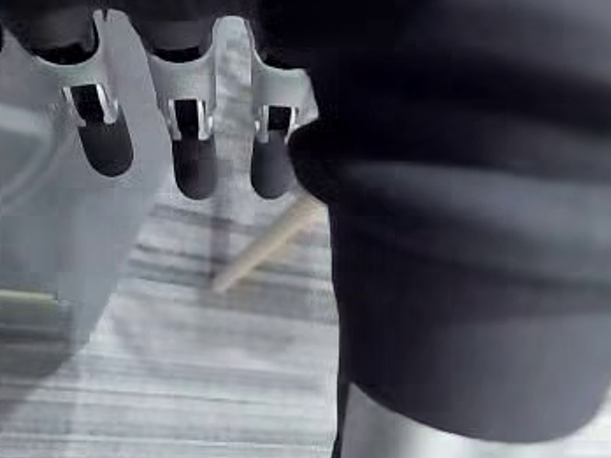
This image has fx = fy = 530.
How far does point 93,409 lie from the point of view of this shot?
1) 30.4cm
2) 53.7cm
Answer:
2
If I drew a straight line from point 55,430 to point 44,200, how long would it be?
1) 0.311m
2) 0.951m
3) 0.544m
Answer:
1
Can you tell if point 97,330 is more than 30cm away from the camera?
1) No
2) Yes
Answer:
2
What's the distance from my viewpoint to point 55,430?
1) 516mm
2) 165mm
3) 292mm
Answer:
1
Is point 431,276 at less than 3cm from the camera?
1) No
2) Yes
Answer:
1
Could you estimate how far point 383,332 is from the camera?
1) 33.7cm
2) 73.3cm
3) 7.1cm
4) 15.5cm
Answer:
3
